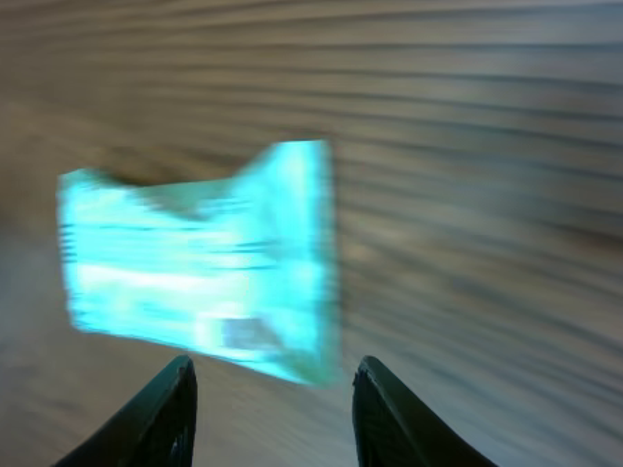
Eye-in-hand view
Does the teal packet lie left or right of the jaws? Left.
Moving forward 0.12 metres along where it's aimed, does the hand stay short of the teal packet? Return a boolean. False
